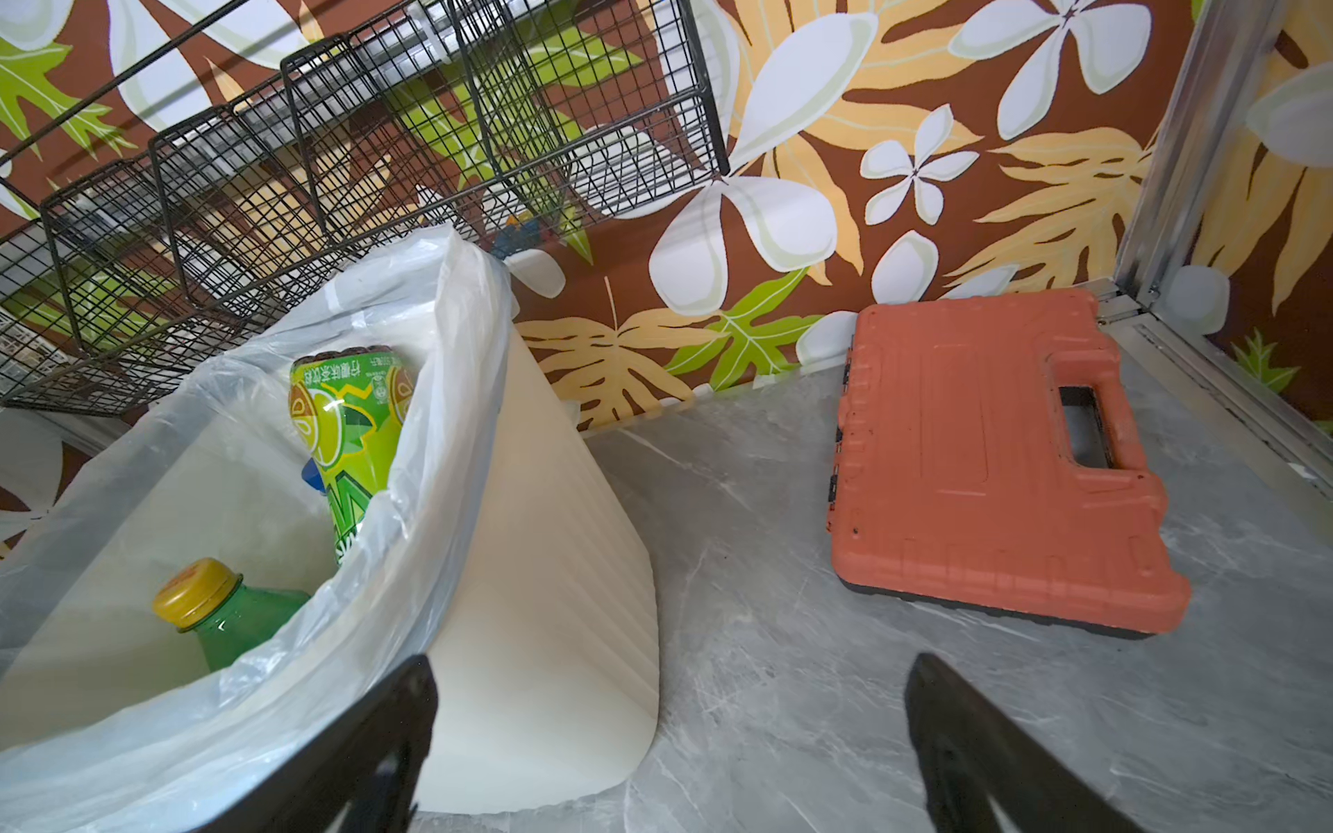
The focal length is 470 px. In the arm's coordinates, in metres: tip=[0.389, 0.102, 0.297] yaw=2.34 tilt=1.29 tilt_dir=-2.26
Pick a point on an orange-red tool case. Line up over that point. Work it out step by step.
Orange-red tool case: pixel (969, 516)
Spot straight below the gripper: below the image
Offset right in the image ≈ 0.132 m
Offset up in the image ≈ 0.153 m
Image right, in the arm's axes = (cos(yaw), sin(yaw)) = (cos(2.34), sin(2.34)) = (-0.696, 0.718)
Image up, in the arm's axes = (-sin(yaw), cos(yaw)) = (-0.718, -0.696)
Move = offset right × image right + offset up × image up = 0.132 × (-0.696, 0.718) + 0.153 × (-0.718, -0.696) = (-0.202, -0.012) m
New position = tip + move = (0.389, 0.102) + (-0.202, -0.012) = (0.187, 0.090) m
Distance to move = √((-0.202)² + (-0.012)²) = 0.202 m
Lined up before moving (within 0.02 m)? 0.202 ≥ 0.02, so no
